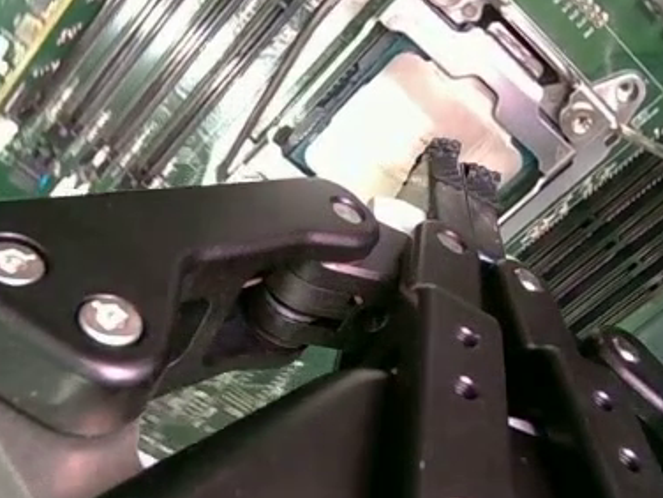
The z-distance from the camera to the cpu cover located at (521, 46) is 0.16 meters.
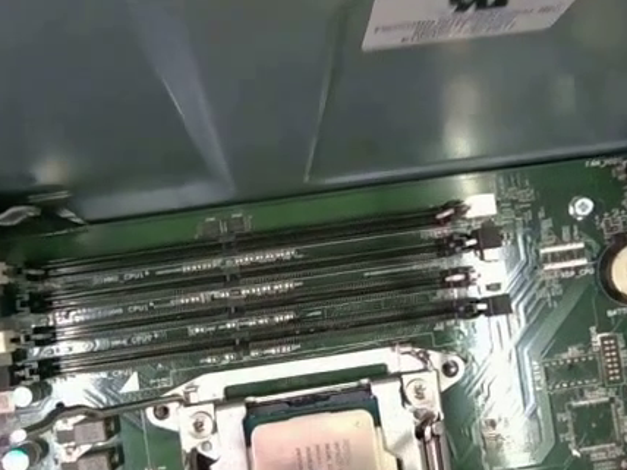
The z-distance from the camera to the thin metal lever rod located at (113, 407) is 0.18 meters.
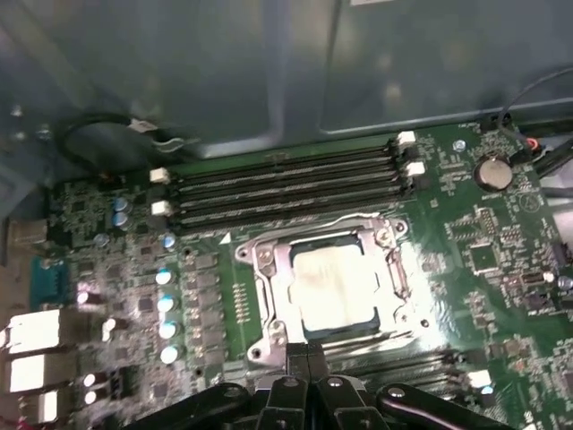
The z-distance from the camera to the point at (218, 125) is 0.20 meters.
